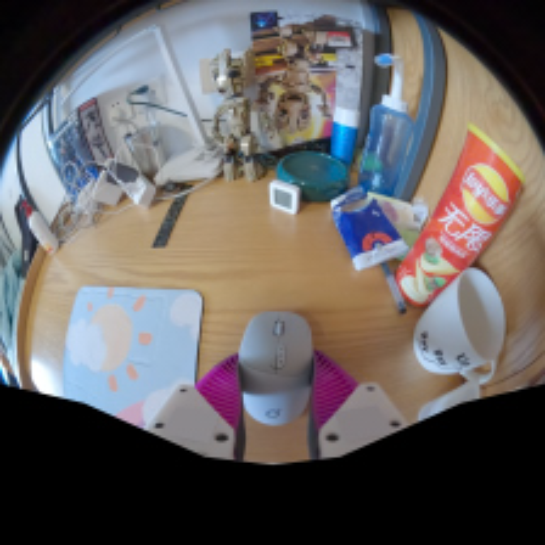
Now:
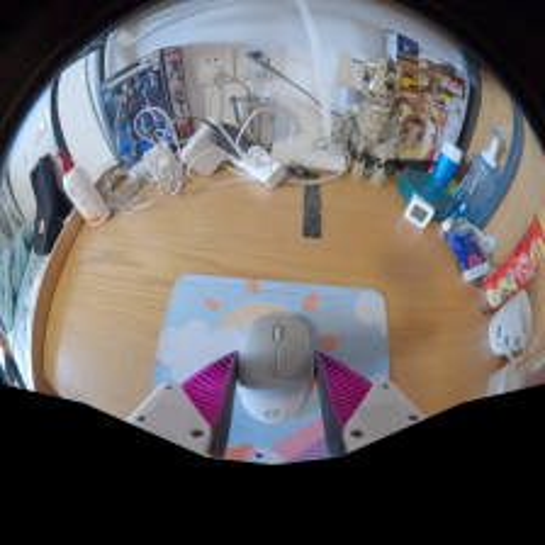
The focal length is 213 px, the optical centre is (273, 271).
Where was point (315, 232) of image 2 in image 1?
[162, 241]
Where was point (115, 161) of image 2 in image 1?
[68, 199]
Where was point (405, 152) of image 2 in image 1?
[292, 136]
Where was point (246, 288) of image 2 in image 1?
[107, 294]
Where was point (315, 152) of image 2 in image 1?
[191, 164]
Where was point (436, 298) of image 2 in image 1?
[288, 295]
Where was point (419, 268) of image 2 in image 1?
[268, 262]
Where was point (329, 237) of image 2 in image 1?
[175, 244]
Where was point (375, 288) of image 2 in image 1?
[199, 288]
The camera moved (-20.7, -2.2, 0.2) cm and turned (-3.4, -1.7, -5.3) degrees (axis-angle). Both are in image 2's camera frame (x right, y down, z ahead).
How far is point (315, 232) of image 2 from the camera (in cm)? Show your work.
Same point in image 1: (162, 241)
Lens distortion: too large to triangulate
Depth by eye ≈ 28.4 cm
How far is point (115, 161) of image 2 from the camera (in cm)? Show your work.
Same point in image 1: (68, 199)
Lens distortion: too large to triangulate
Depth by eye ≈ 40.2 cm
